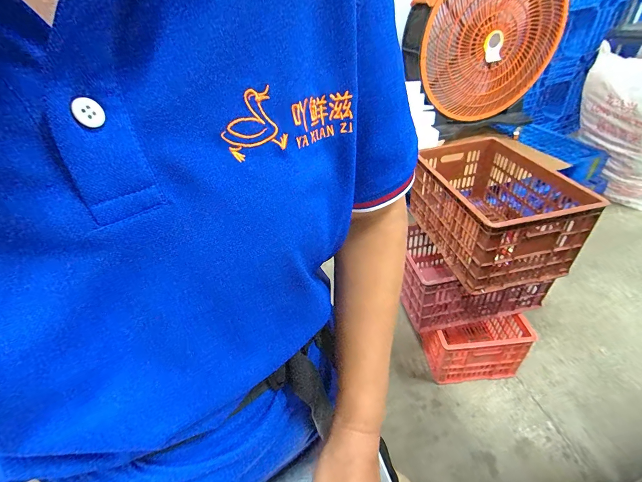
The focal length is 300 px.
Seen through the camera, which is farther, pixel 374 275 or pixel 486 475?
pixel 486 475

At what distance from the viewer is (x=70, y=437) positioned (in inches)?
7.01

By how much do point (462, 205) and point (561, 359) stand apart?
32.08 inches

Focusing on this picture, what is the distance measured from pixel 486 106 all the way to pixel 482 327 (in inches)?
51.02

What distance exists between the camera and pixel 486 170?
42.66 inches

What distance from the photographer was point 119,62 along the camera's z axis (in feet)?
0.418

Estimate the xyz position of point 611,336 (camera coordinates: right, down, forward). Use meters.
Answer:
(1.114, 0.365, 1.164)

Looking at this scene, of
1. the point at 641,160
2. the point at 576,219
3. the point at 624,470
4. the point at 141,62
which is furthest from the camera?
the point at 641,160

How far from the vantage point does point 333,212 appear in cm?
22.9

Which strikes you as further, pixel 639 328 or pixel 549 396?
pixel 639 328

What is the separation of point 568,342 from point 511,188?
670mm

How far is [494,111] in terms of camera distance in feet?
5.745

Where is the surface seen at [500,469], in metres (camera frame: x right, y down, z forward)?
(0.532, 0.676, 0.901)

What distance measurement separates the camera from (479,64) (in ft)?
5.351

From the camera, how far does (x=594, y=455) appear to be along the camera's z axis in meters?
0.898

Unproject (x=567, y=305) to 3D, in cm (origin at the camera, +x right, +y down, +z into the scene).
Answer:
(109.0, 28.2, 133.9)

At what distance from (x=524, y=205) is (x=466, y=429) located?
2.413 feet

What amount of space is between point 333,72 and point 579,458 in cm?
127.9

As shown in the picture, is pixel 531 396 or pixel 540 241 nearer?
pixel 540 241

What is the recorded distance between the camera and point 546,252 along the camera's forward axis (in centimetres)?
79.1

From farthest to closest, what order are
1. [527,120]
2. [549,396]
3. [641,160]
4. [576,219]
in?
[527,120] → [641,160] → [549,396] → [576,219]

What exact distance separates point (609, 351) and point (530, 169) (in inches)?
31.12

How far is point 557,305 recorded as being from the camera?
4.410 feet
